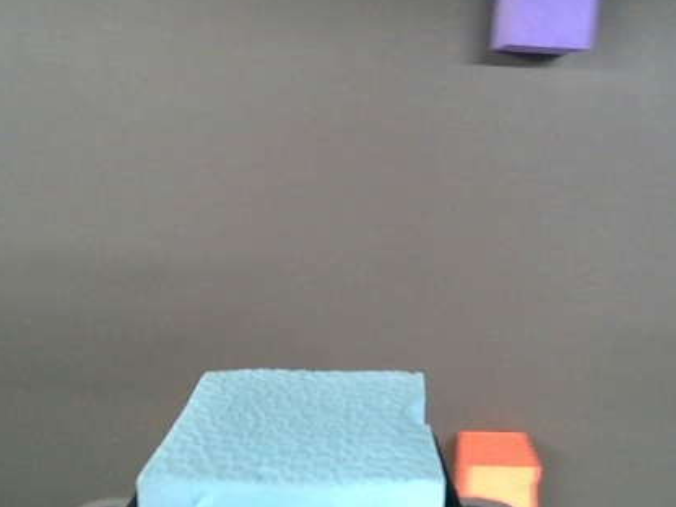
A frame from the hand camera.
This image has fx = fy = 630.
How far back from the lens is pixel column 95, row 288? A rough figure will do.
Approximately 60 cm.
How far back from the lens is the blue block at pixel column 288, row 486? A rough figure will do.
Approximately 11 cm.
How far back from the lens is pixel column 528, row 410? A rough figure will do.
Approximately 61 cm.
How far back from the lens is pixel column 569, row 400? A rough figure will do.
Approximately 60 cm.
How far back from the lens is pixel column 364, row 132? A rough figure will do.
Approximately 55 cm.
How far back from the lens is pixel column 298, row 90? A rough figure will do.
Approximately 55 cm.
